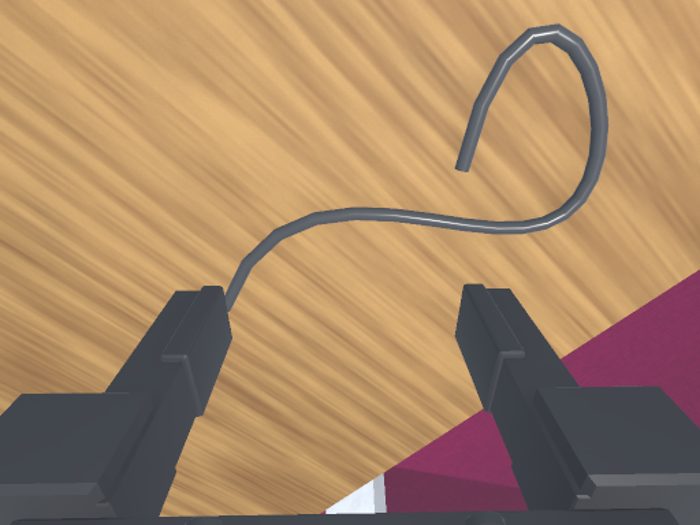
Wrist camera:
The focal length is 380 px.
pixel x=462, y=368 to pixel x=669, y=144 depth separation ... 64 millimeters
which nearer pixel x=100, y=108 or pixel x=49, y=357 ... Pixel x=100, y=108
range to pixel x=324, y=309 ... 218 millimeters
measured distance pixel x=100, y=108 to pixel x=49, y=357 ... 163 millimeters
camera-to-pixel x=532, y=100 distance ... 166 millimeters
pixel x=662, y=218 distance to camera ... 190 millimeters
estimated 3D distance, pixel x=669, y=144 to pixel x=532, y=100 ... 69 millimeters
